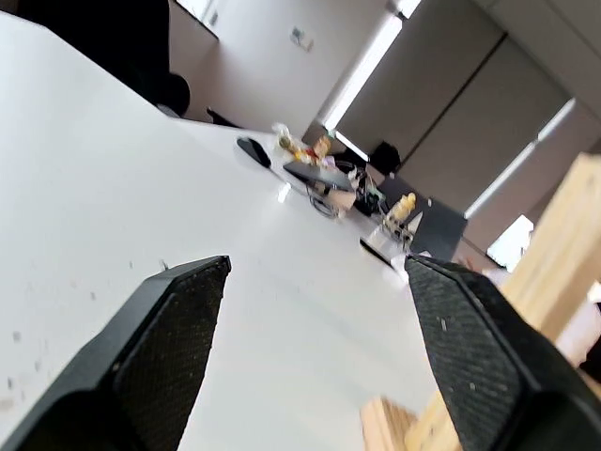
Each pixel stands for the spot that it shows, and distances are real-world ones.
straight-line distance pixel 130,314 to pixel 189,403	31 millimetres.
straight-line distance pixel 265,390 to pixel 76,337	110 millimetres.
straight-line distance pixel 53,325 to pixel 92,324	16 millimetres.
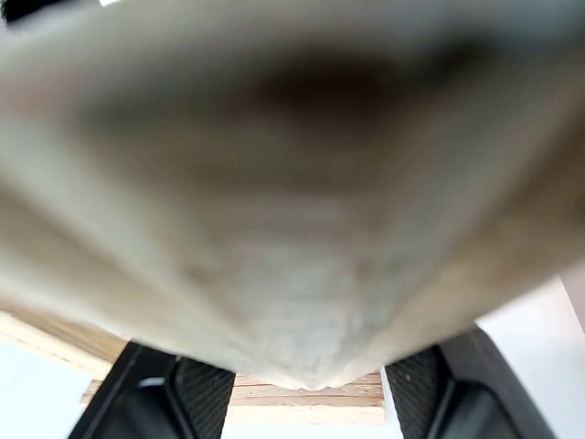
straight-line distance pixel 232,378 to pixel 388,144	77 millimetres.
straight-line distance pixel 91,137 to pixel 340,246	37 millimetres.
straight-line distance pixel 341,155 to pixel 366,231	12 millimetres.
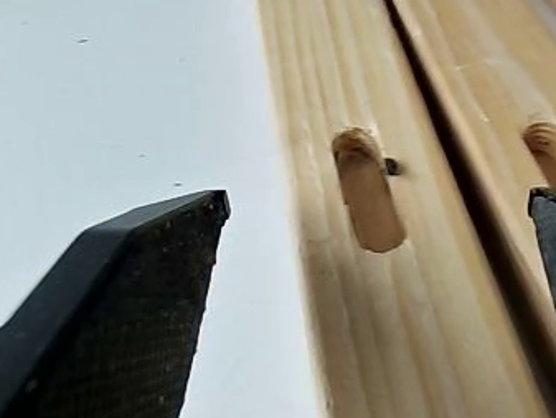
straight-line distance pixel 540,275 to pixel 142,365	69 millimetres.
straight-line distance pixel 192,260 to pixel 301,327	31 millimetres.
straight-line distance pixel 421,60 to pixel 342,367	78 millimetres.
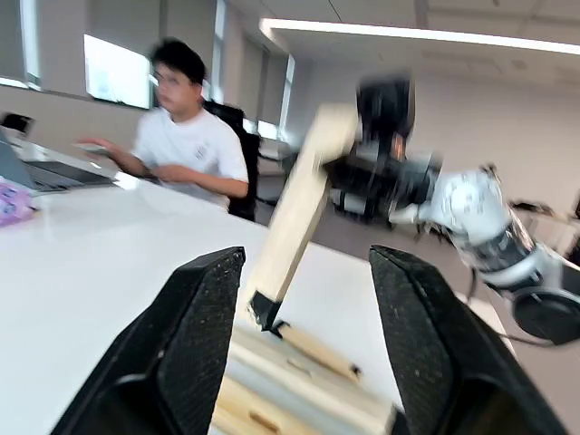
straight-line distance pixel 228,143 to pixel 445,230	964 millimetres.
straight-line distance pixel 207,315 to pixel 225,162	1089 millimetres.
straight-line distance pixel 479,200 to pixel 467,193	14 millimetres.
